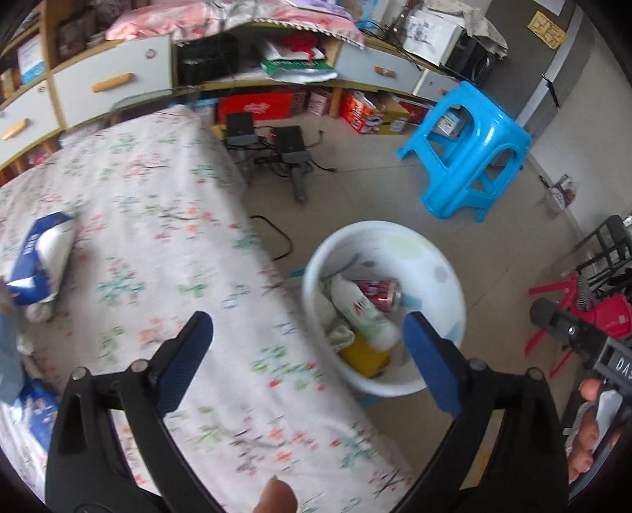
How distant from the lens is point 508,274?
762 mm

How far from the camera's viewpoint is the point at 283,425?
137 millimetres

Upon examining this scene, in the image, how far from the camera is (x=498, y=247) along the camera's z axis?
828mm

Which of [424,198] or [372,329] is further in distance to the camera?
[424,198]

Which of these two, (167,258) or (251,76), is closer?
(167,258)

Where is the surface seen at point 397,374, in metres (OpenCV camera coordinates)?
(0.110, 0.152, 0.249)

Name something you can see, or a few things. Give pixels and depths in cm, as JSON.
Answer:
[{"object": "white bucket", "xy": [435, 253], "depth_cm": 26.4}, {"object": "bottle", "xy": [363, 312], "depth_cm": 28.9}, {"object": "flowery tablecloth", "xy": [166, 221], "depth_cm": 19.8}, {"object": "red can", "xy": [377, 294], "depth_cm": 31.3}]

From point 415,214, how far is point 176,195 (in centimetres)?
75.4

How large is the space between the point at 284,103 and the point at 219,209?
0.799m

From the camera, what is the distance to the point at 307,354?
0.170 m

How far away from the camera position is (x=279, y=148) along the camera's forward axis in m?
0.604

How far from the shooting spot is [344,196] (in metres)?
0.726

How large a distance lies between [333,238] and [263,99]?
2.538 feet

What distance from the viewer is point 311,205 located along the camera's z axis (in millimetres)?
678

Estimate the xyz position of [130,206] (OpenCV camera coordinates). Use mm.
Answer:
(-176, -41, 195)

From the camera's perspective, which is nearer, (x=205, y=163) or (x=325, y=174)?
(x=205, y=163)

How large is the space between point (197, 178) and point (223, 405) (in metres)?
0.212

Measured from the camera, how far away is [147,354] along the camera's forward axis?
0.458ft
